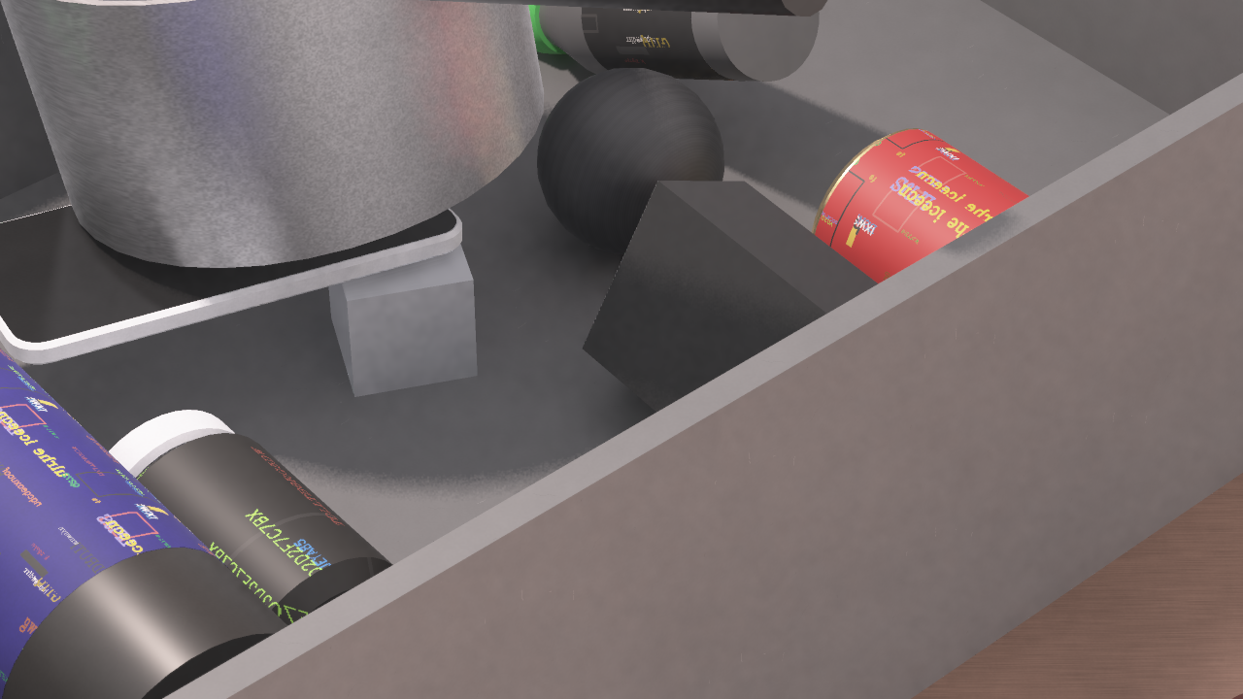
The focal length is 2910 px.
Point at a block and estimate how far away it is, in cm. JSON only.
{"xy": [407, 324], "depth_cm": 97.6}
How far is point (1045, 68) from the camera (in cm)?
113.5
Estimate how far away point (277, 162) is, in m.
0.904
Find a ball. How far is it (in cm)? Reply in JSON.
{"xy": [622, 150], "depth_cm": 100.2}
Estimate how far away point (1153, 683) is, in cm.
89.7
